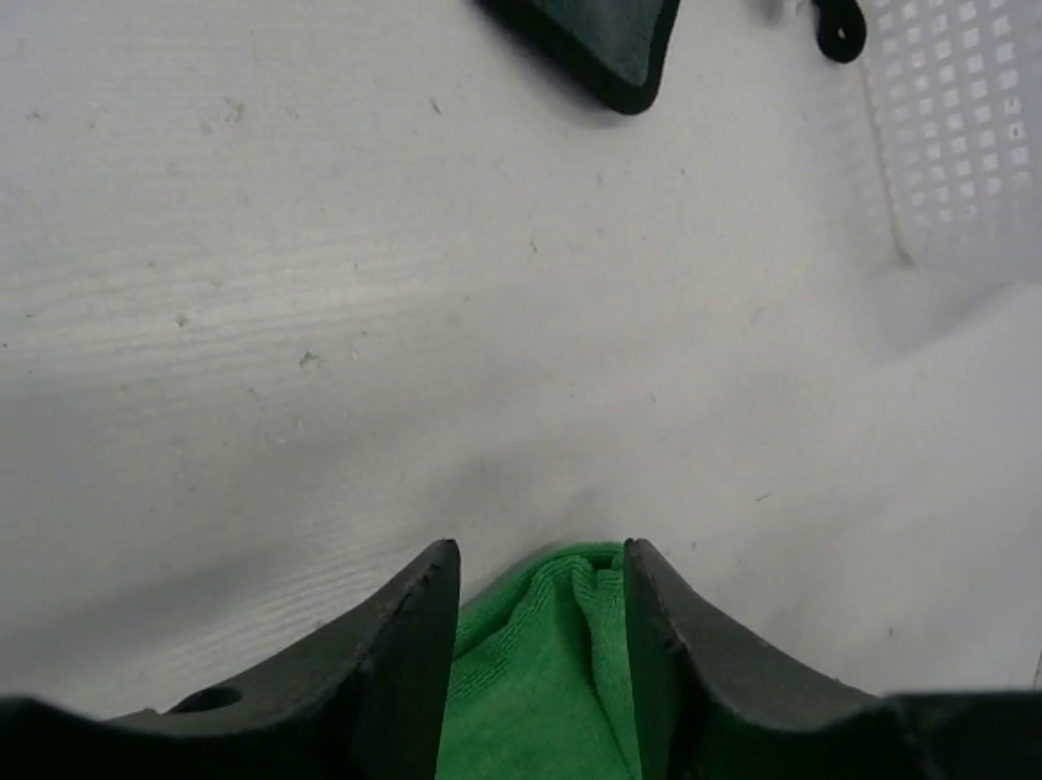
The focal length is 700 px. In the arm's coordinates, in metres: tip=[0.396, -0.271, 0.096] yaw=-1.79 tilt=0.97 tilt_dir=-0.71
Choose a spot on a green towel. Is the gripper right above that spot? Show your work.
Green towel: at (540, 764)
Going straight down, the gripper lands at: (400, 506)
Gap right in the image ≈ 0.046 m
Gap up in the image ≈ -0.091 m
Image right, in the arm's axes = (cos(yaw), sin(yaw)) = (cos(-1.79), sin(-1.79)) = (-0.217, -0.976)
Image up, in the arm's axes = (-sin(yaw), cos(yaw)) = (0.976, -0.217)
Move = gap right × image right + gap up × image up = 0.046 × (-0.217, -0.976) + (-0.091) × (0.976, -0.217) = (-0.099, -0.025) m
Goal = tip + move = (0.396, -0.271) + (-0.099, -0.025) = (0.297, -0.296) m
Length of the move = √((-0.099)² + (-0.025)²) = 0.102 m
Lined up (within 0.02 m)? 0.102 ≥ 0.02, so no
